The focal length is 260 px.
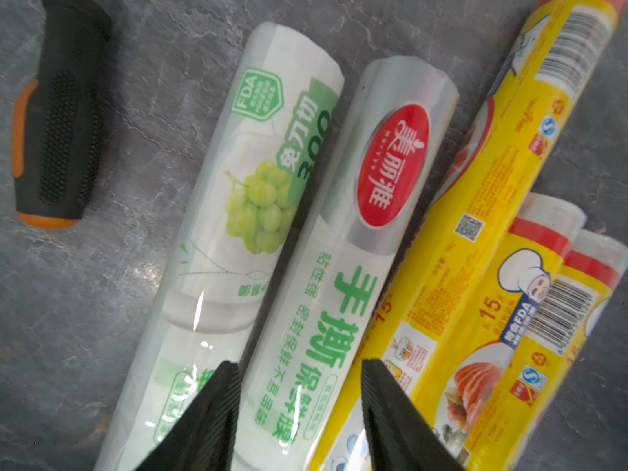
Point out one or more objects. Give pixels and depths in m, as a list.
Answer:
- black-and-orange screwdriver handle (54, 134): 0.103 m
- red oval label (393, 163): 0.120 m

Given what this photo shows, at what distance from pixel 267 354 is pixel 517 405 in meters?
0.151

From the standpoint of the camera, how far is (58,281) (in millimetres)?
135

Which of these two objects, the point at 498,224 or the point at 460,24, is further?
the point at 460,24

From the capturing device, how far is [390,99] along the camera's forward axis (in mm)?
120

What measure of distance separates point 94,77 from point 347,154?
0.124 metres

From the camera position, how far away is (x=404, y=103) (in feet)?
0.392

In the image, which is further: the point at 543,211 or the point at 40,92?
the point at 543,211

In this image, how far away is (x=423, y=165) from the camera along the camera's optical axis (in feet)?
0.412

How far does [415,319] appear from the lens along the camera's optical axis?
0.479 ft

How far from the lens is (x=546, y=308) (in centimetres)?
16.8

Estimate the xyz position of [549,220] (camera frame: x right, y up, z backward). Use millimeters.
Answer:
(129, 8, -154)

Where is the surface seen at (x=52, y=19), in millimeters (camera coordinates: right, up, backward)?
(-115, 89, -105)

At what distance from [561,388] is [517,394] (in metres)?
0.090

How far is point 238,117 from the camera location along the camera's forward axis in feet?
0.354

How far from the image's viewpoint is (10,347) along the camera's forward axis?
0.134m

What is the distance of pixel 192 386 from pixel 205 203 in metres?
0.075

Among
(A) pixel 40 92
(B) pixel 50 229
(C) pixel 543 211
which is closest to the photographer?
(A) pixel 40 92
